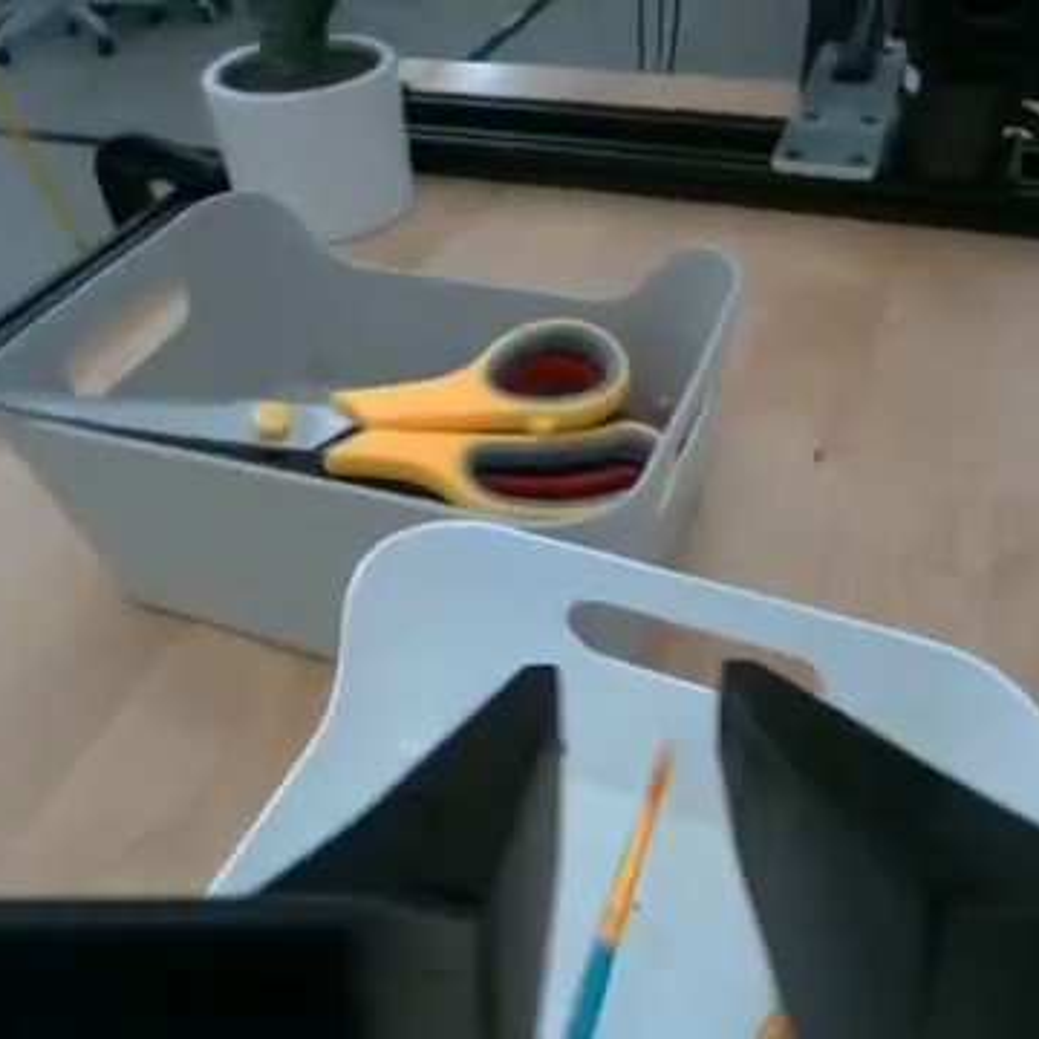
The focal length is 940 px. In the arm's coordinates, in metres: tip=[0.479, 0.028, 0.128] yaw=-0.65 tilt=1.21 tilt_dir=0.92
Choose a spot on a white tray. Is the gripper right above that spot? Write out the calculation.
White tray: pixel (826, 659)
Going straight down, the gripper lands: below the image
Offset right in the image ≈ 0.045 m
Offset up in the image ≈ 0.052 m
Image right, in the arm's axes = (cos(yaw), sin(yaw)) = (cos(-0.65), sin(-0.65)) = (0.796, -0.605)
Image up, in the arm's axes = (-sin(yaw), cos(yaw)) = (0.605, 0.796)
Move = offset right × image right + offset up × image up = 0.045 × (0.796, -0.605) + 0.052 × (0.605, 0.796) = (0.067, 0.014) m
Goal = tip + move = (0.479, 0.028) + (0.067, 0.014) = (0.546, 0.042) m
Distance to move = √(0.067² + 0.014²) = 0.068 m
Lined up (within 0.02 m)? 0.068 ≥ 0.02, so no
